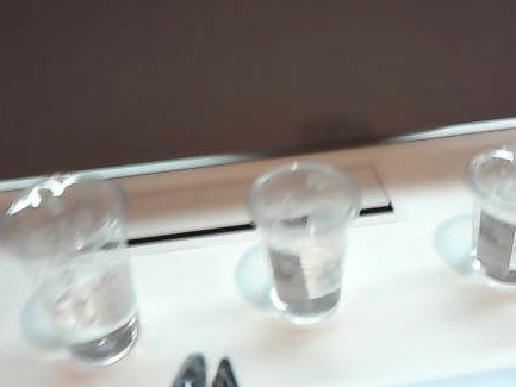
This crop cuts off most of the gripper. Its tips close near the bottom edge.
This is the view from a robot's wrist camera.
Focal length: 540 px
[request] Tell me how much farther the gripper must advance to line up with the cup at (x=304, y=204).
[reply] 12.7 inches
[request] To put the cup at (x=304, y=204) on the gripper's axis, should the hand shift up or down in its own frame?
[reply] Down
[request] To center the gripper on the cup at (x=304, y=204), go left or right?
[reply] Right
